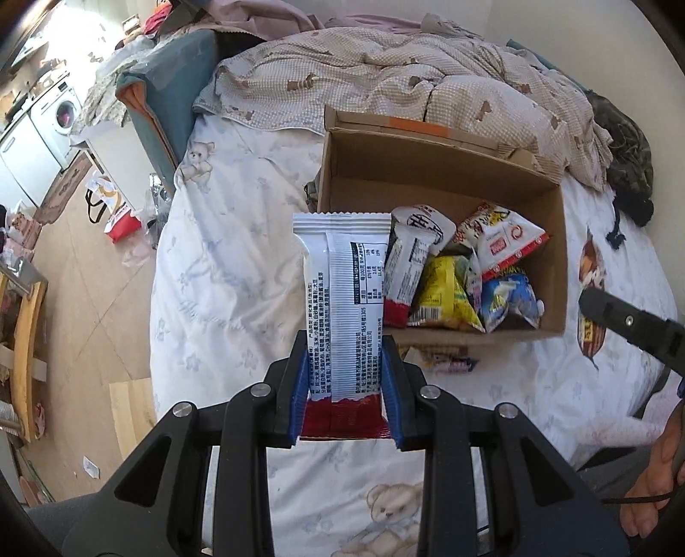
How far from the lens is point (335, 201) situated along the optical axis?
1.023 feet

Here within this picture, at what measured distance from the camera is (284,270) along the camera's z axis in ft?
1.051

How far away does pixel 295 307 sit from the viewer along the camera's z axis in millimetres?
293

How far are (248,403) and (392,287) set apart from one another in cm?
20.1

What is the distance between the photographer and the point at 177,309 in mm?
287

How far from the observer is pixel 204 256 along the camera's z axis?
0.318 m

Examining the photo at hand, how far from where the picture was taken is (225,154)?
41.7cm

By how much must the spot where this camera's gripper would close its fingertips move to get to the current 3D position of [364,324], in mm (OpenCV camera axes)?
(9, -15, -25)

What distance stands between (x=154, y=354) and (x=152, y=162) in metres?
0.388

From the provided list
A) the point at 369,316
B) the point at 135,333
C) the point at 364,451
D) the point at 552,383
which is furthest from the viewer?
the point at 135,333

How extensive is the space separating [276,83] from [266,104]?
6.0 centimetres

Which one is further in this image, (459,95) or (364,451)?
(459,95)

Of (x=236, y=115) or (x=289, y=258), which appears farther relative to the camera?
(x=236, y=115)

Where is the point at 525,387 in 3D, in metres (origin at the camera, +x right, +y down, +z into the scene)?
(0.234, 0.146, 0.257)

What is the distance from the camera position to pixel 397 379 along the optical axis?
0.085 metres

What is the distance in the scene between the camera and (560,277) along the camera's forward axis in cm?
22.9

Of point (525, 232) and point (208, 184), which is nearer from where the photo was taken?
point (525, 232)

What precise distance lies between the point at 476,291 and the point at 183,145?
56.9cm

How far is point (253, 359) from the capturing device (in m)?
0.262

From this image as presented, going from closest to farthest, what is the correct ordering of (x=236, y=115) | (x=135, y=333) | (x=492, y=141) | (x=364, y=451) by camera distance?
(x=364, y=451) < (x=492, y=141) < (x=236, y=115) < (x=135, y=333)

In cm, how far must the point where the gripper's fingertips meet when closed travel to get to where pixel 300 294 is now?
17.7

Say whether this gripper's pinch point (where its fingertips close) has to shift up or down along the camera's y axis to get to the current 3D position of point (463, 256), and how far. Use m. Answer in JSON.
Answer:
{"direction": "up", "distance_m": 0.055}

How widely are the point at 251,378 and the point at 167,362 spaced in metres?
0.116

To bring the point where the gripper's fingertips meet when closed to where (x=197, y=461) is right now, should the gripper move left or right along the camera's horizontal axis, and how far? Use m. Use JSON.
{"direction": "left", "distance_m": 0.041}

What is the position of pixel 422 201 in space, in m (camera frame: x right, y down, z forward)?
(0.100, -0.094, 0.317)

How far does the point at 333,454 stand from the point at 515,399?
0.754 ft

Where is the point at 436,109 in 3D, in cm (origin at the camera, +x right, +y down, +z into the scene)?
(17.9, -32.0, 41.6)
